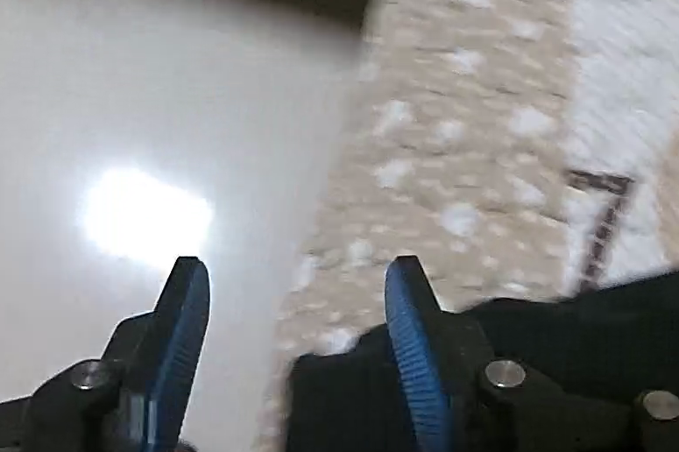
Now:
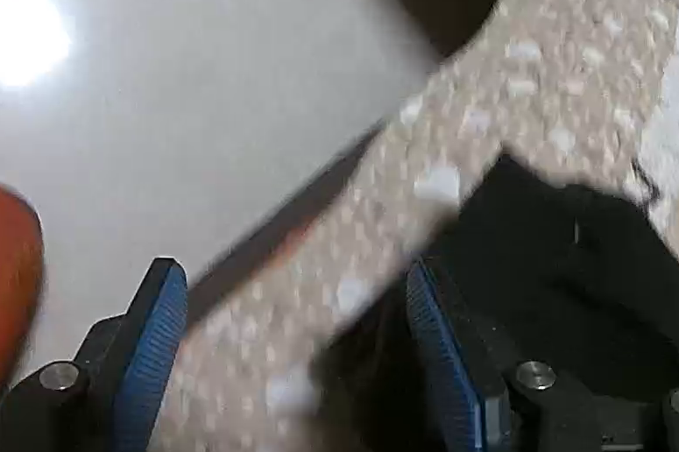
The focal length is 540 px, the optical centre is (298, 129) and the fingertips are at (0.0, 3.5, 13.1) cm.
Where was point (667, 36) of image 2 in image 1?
out of view
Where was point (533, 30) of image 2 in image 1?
[393, 75]
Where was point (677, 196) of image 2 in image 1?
[664, 157]
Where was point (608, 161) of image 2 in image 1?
[530, 200]
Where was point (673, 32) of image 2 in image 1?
out of view
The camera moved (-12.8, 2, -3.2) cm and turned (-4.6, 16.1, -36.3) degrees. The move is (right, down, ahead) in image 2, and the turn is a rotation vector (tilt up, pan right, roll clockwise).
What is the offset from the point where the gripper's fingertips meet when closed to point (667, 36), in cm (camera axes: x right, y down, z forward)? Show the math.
In image 1: out of view, so can't triangulate
Depth by eye ≈ 24.9 cm
Right of the camera ≈ 20.8 cm
Down from the camera ≈ -5.2 cm
From the fingertips = (right, down, depth) - fingertips = (20.8, -5.2, 24.9) - (0.0, 3.5, 13.1) = (20.8, -8.7, 11.8) cm
Between the fingers? no
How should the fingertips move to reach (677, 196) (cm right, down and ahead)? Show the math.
In image 1: (664, 157)
Lens distortion: too large to triangulate
Depth by eye ≈ 20.9 cm
Right of the camera ≈ 18.0 cm
Down from the camera ≈ 3.2 cm
From the fingertips = (right, down, depth) - fingertips = (18.0, 3.2, 20.9) - (0.0, 3.5, 13.1) = (18.0, -0.3, 7.8) cm
Between the fingers? no
